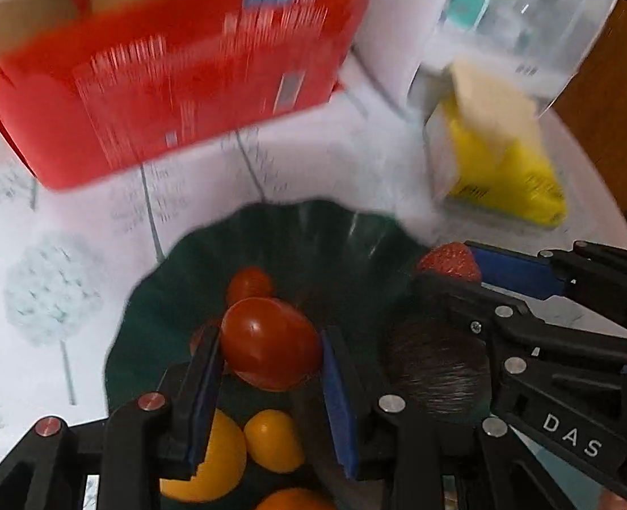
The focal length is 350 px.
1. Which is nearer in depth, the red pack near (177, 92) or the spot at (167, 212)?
The red pack near (177, 92).
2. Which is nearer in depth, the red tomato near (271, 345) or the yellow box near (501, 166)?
The red tomato.
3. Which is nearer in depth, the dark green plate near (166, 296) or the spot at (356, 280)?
The dark green plate near (166, 296).
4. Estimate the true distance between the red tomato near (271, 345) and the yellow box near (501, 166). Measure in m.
0.240 m.
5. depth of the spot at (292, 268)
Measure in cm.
22.3 cm.
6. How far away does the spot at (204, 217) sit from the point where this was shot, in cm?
23.8 cm.
